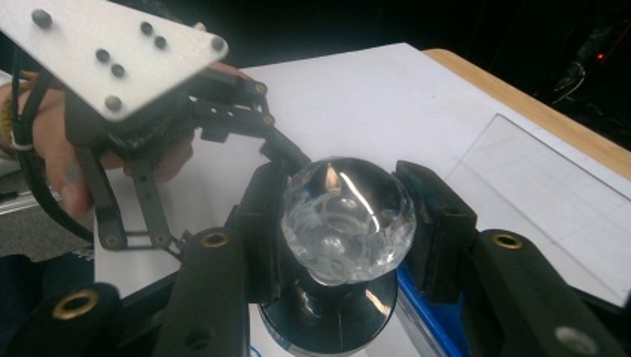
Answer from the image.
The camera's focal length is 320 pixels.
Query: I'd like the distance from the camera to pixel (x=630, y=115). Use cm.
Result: 146.9 centimetres from the camera.
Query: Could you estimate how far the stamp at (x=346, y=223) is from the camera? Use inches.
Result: Approximately 3.1 inches.
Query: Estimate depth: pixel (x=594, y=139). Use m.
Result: 0.425 metres or so.
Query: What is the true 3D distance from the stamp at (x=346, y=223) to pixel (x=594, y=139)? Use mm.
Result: It's about 506 millimetres.
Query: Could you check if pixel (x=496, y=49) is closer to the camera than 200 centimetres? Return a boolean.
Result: True
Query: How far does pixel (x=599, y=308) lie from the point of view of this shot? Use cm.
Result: Maybe 6.1 centimetres.
